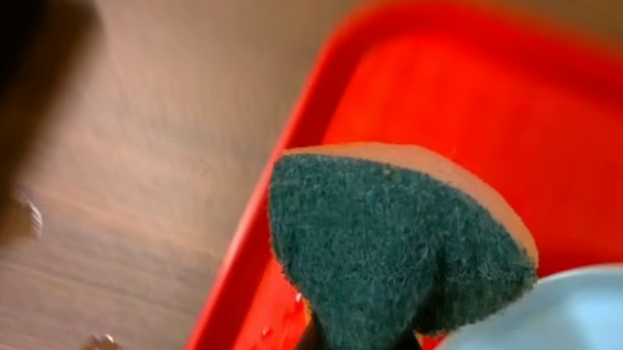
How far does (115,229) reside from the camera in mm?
228

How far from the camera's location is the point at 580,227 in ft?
0.673

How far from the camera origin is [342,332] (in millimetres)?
77

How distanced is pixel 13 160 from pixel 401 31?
188 millimetres

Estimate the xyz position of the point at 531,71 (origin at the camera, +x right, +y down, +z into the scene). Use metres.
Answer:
(0.102, -0.048, 0.220)

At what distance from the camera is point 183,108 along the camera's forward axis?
23.8 cm

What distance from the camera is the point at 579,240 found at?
0.204 metres

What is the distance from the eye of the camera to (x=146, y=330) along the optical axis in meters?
0.217

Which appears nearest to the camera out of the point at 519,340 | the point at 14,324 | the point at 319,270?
the point at 319,270

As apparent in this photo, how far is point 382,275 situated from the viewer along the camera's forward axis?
75mm

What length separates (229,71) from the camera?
0.788 feet

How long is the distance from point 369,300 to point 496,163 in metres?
0.160

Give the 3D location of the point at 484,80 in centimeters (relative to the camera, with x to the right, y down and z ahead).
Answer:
(8.0, -4.4, 22.4)

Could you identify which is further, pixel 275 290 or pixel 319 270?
pixel 275 290

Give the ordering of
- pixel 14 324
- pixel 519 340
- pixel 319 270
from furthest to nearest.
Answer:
pixel 14 324 → pixel 519 340 → pixel 319 270

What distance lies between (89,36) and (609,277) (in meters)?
0.261

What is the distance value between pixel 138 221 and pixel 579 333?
0.634ft

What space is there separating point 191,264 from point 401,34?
0.463 ft

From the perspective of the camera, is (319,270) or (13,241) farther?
(13,241)

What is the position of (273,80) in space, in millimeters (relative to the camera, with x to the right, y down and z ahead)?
(-17, -44, 237)

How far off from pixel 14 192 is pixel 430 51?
0.200 metres

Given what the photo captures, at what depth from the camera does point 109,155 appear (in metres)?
0.236

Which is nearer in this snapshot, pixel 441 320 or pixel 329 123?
pixel 441 320
